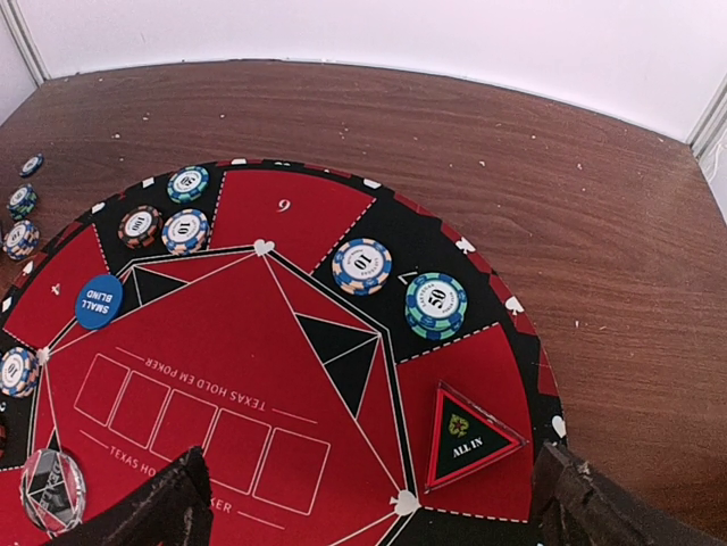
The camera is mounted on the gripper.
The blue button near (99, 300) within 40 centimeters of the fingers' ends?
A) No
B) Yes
B

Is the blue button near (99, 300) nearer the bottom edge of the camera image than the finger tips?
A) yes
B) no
B

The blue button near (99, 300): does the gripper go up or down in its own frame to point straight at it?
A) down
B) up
A

